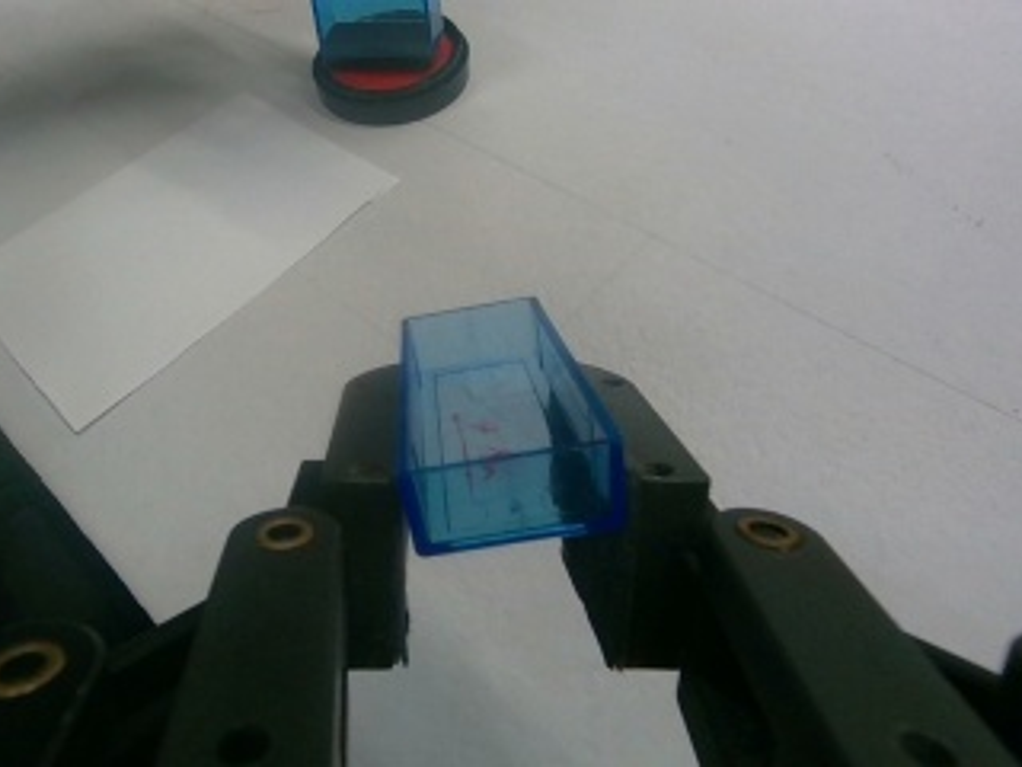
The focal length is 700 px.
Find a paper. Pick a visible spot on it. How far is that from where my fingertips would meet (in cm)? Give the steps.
Where the fingertips would meet: pixel (475, 422), depth ~ 11.2 cm
Paper: pixel (132, 270), depth ~ 26.2 cm
Ahead = object depth - fingertip depth = 26.2 - 11.2 = 15.0 cm
Right of the fingertips ~ -11.8 cm
Down from the fingertips ~ -4.9 cm
Straight-line distance = sqrt(ahead**2 + right**2 + down**2) = sqrt(15.0**2 + (-11.8)**2 + (-4.9)**2) = 19.7 cm
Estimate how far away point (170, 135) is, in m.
0.306
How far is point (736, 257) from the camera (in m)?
0.235
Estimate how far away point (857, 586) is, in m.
0.064
